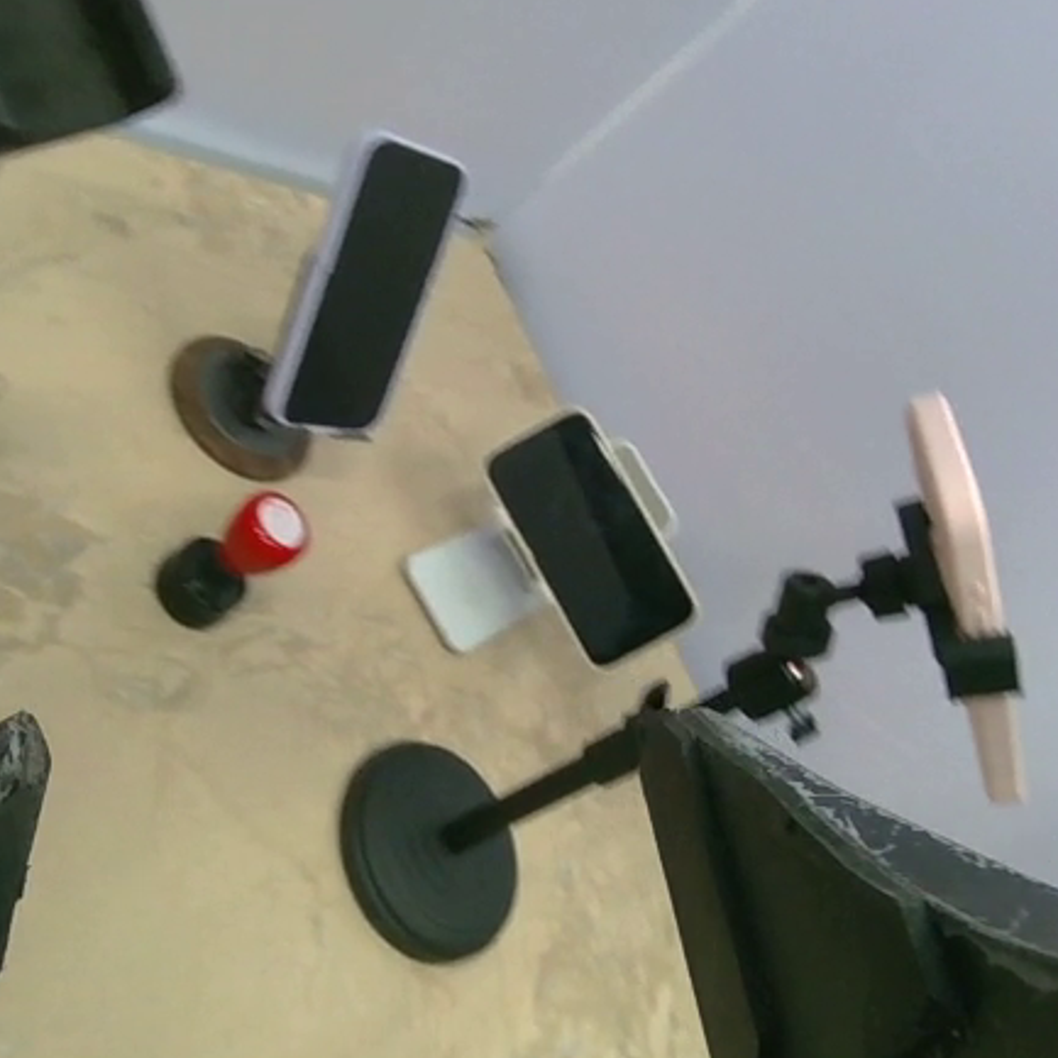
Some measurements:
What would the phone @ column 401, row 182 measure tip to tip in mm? Tip to tip, the phone @ column 401, row 182 measures about 149 mm.
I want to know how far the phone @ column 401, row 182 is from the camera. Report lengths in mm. The distance between the lens and the phone @ column 401, row 182 is 503 mm.
